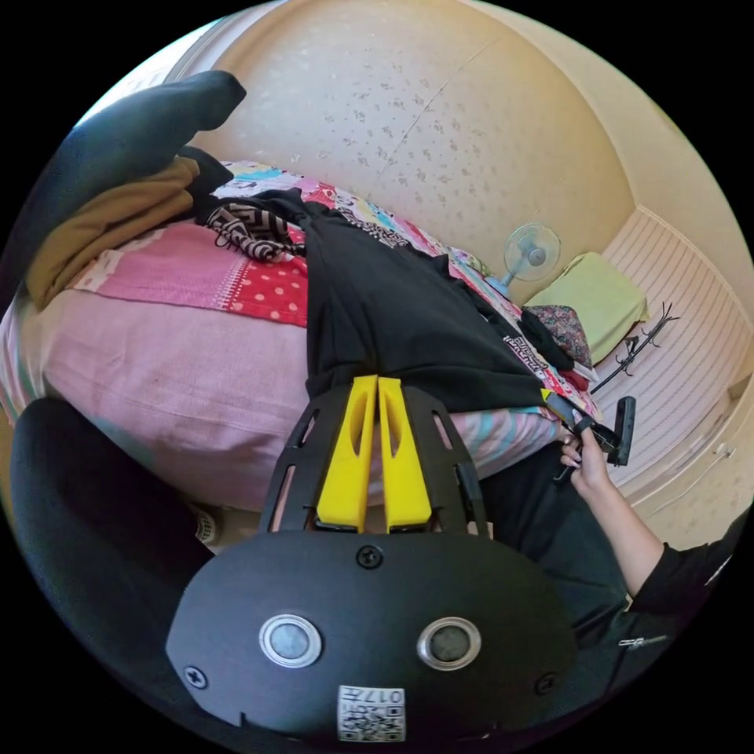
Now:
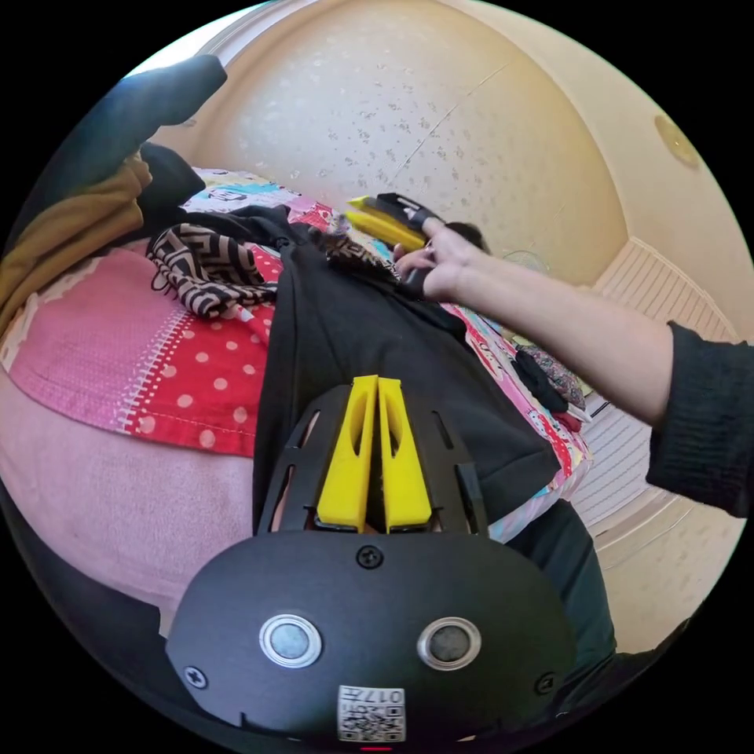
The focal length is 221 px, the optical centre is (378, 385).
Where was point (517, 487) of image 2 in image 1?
[502, 390]
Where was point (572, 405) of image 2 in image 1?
[578, 363]
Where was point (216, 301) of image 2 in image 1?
[270, 249]
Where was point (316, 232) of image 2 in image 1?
[324, 209]
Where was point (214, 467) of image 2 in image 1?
[278, 329]
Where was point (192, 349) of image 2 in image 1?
[258, 273]
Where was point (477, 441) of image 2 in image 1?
[458, 341]
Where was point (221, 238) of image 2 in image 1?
[262, 212]
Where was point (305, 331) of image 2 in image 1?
[329, 267]
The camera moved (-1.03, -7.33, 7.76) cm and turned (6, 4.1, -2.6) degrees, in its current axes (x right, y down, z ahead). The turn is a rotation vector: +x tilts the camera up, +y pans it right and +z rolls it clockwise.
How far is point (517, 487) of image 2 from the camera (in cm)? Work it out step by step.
Same point in image 1: (502, 390)
Lens distortion: too large to triangulate
Depth ≈ 21.1 cm
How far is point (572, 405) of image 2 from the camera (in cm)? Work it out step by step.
Same point in image 1: (578, 363)
Lens distortion: too large to triangulate
Depth ≈ 81.6 cm
